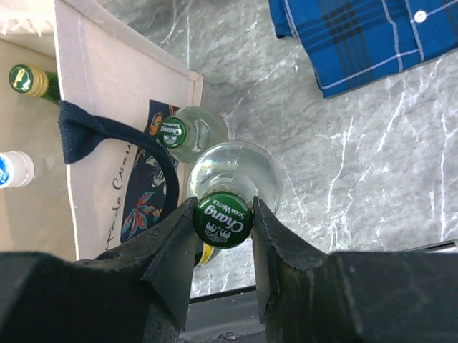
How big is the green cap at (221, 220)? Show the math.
True size ≈ 2.7 cm
Opposite edges: (194, 220), (252, 220)
Size in pixels = 252 − 194 = 58 px
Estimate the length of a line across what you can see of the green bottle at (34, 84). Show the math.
True size ≈ 2.6 cm
Opposite edges: (31, 96), (40, 68)
Size in pixels = √((40 − 31)² + (96 − 68)²) = 29 px
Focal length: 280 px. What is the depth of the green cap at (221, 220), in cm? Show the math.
Depth = focal length × true size / size in pixels = 280 × 2.7 / 58 = 13.0 cm
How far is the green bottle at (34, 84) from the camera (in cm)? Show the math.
Depth = focal length × true size / size in pixels = 280 × 2.6 / 29 = 25.1 cm
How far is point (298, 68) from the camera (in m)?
0.382
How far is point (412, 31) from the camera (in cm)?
32.8
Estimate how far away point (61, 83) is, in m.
0.152
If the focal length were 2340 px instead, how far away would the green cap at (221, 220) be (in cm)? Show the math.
Depth = focal length × true size / size in pixels = 2340 × 2.7 / 58 = 108.9 cm
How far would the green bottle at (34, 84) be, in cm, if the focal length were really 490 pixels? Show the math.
Depth = focal length × true size / size in pixels = 490 × 2.6 / 29 = 43.9 cm
